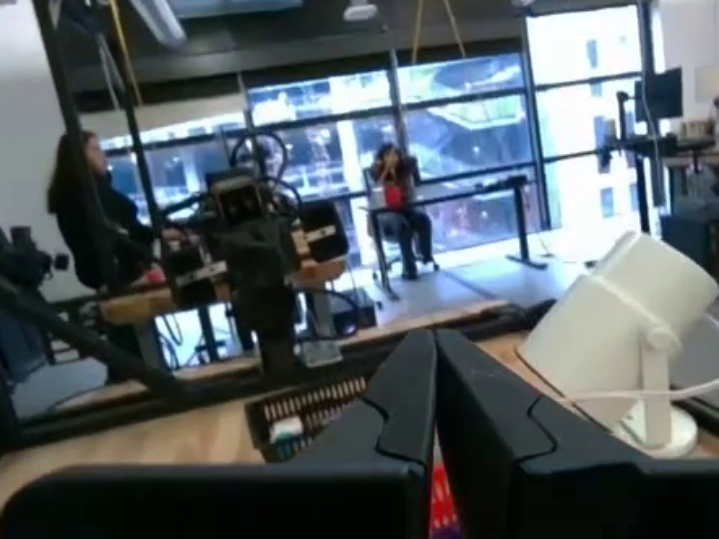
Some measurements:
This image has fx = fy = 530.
<question>Depth reading at pixel (314, 98)? Tell me briefly.</question>
<answer>Looking through the camera, pixel (314, 98) is about 4.46 metres away.</answer>
<question>How far off is pixel (15, 99) from whoever took this picture? Tell me briefly.</question>
<answer>The image puts pixel (15, 99) at a depth of 3.48 metres.</answer>
<question>Can you tell how far pixel (489, 51) is from the camera? Tell me briefly.</question>
<answer>The z-distance from the camera to pixel (489, 51) is 4.53 metres.</answer>
<question>Can you measure pixel (327, 146) to pixel (98, 434)? Tell me briefly.</question>
<answer>From pixel (327, 146) to pixel (98, 434) it is 4.01 metres.</answer>
<question>What distance separates pixel (143, 78) from pixel (314, 98)? Answer in a sentence.</question>
<answer>The actual distance between pixel (143, 78) and pixel (314, 98) is close to 1.37 metres.</answer>
